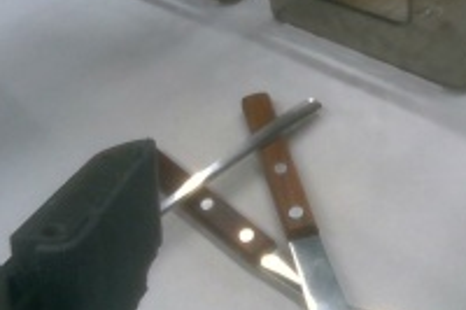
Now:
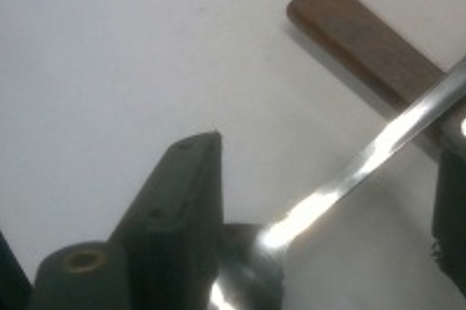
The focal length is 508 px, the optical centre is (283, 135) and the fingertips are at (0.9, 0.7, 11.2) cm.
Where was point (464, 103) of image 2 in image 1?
[205, 194]
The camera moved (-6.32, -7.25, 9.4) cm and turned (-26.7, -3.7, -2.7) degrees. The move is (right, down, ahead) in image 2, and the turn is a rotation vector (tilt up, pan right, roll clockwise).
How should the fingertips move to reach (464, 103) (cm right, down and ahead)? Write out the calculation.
Match in image 1: (205, 194)
Lens distortion: small
With the camera's turn undone = (205, 194) rotated by (26.7, 3.7, 2.7) degrees = (238, -53)
Shift in x = 238 - 464 = -226 px
Pixels from centre = 238 - 283 = -45 px
Depth = (focal length * move right - pixels from centre * move ahead) / shift = (508 * (-6.32) - (-45) * 9.4) / (-226) = (-3210.56 - (-423)) / (-226) = -2787.56 / (-226) = 12.3 cm
Right of the camera = (x - centre x) * depth / focal length = (464 - 283) * 12.3 / 508 = 4.4 cm
Down from the camera = (y - centre y) * depth / focal length = (103 - 135) * 12.3 / 508 = -0.8 cm
Offset = (right, down, depth) - fingertips = (4.4, -0.8, 12.3) - (0.9, 0.7, 11.2) = (3.5, -1.5, 1.1) cm
If I closed now, would that point be between the fingertips? maybe
